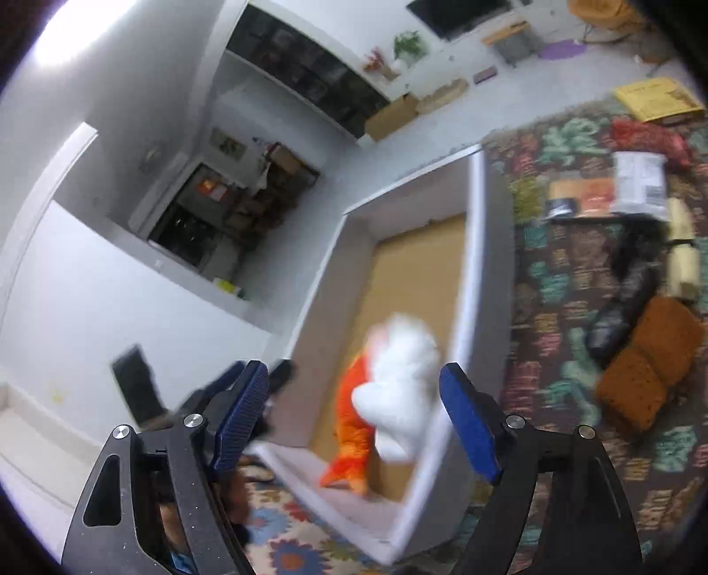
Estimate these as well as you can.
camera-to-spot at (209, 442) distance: 0.06m
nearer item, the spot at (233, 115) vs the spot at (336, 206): The spot at (336, 206)
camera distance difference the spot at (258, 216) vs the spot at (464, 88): 2.47m
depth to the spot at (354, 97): 2.59m
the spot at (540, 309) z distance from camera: 0.25m
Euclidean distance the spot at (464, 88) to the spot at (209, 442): 2.76m
